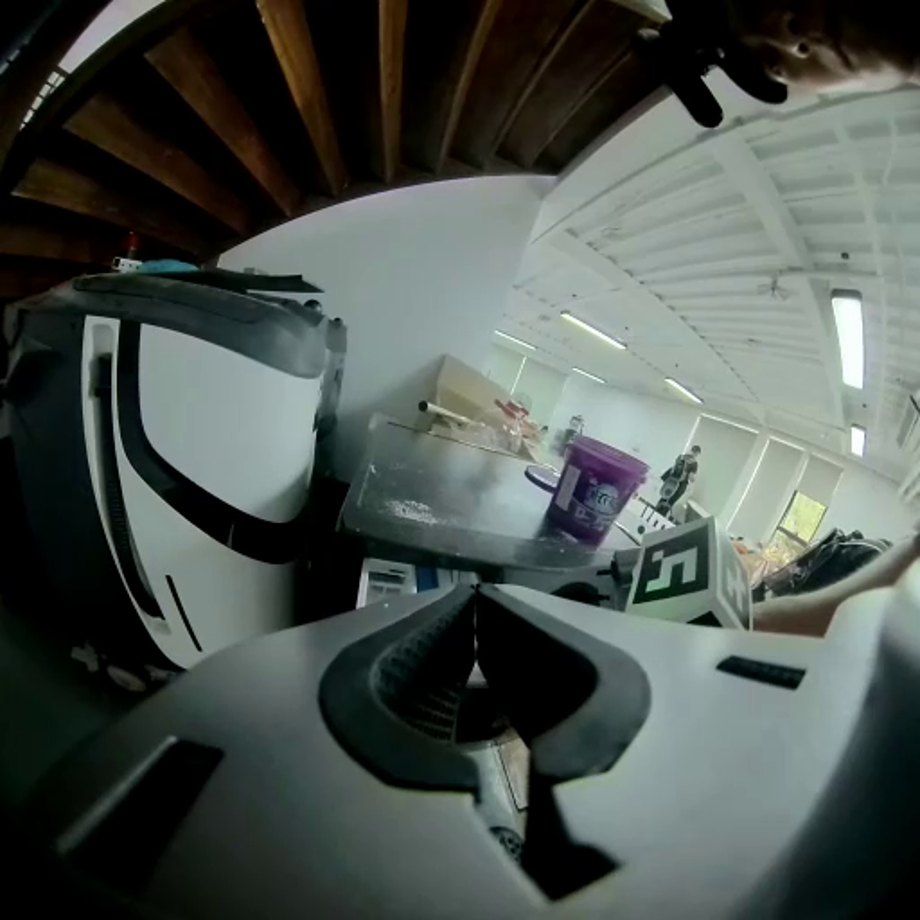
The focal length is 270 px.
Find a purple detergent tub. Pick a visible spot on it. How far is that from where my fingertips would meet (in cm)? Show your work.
Where the fingertips would meet: at (489, 579), depth ≈ 11.0 cm
Purple detergent tub: at (595, 489), depth ≈ 45.6 cm
Ahead = object depth − fingertip depth = 45.6 − 11.0 = 34.6 cm
Right of the fingertips ≈ 21.4 cm
Down from the fingertips ≈ 0.9 cm
Straight-line distance = √(ahead² + right² + down²) = √(34.6² + 21.4² + 0.9²) = 40.7 cm
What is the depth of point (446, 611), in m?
0.09
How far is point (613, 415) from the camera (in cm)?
562.6
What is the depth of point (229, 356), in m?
0.30
